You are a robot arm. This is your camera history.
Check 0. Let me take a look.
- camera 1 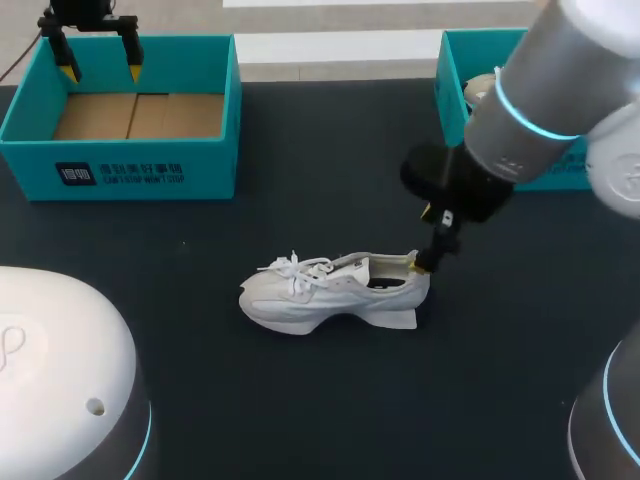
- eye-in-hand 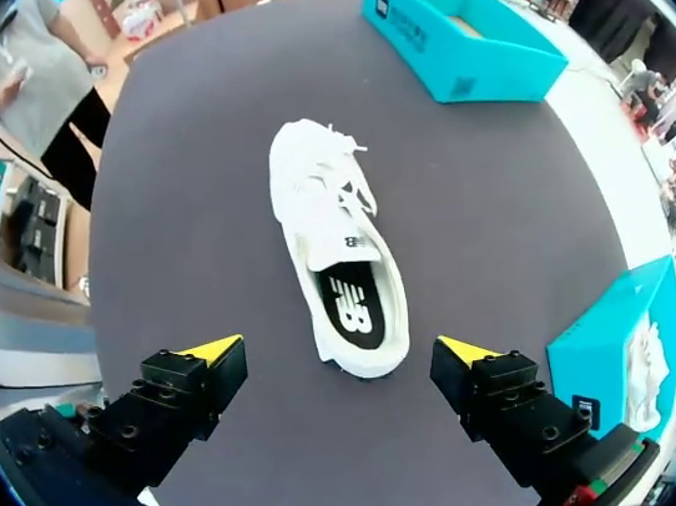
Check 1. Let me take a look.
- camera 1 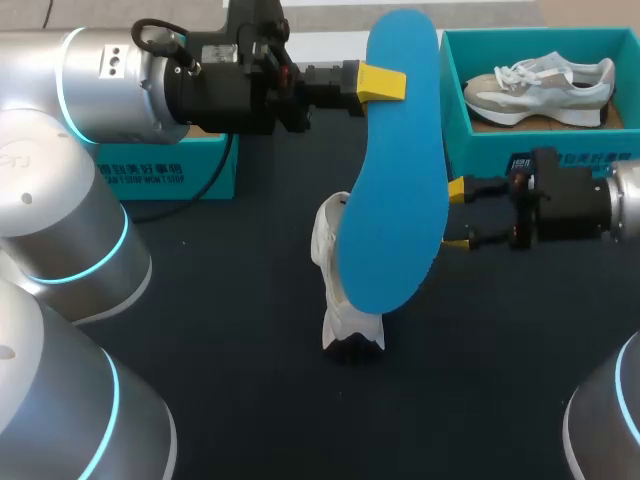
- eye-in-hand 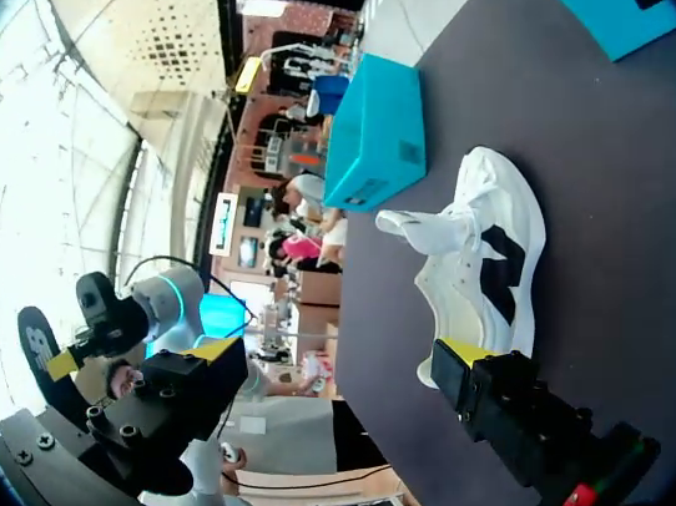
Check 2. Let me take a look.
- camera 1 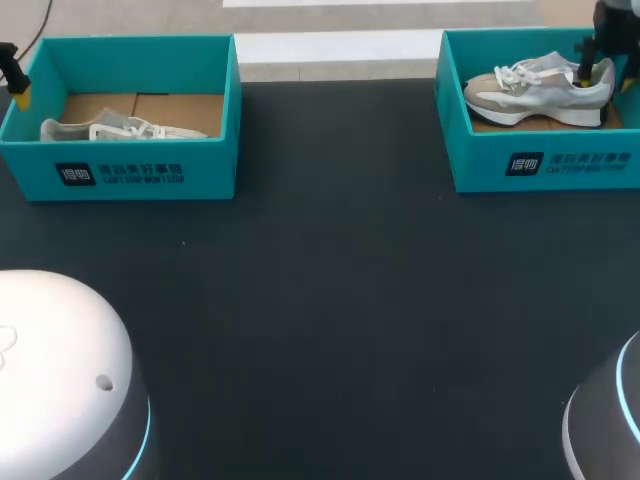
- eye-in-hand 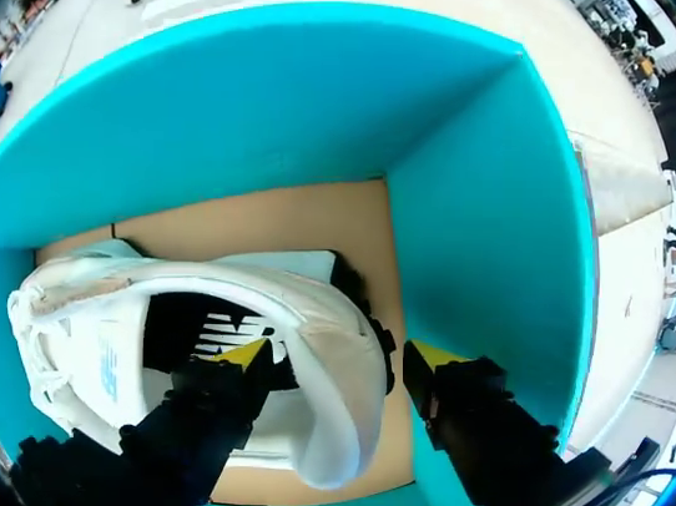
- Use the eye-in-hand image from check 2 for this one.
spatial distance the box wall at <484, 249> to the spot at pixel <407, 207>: 0.069 m.
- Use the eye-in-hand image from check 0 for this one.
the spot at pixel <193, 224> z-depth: 0.309 m.
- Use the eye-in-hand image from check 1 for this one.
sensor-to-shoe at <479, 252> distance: 0.227 m.
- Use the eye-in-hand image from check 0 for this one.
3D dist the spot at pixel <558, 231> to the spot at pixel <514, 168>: 0.123 m.
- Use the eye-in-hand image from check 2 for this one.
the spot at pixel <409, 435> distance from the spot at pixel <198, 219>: 0.237 m.
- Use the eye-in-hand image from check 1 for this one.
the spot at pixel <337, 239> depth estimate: 2.192 m.
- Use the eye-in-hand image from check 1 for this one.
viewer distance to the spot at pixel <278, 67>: 4.682 m.
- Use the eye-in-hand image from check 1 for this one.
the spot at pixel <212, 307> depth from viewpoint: 1.471 m.
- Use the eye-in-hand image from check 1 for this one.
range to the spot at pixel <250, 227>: 6.246 m.
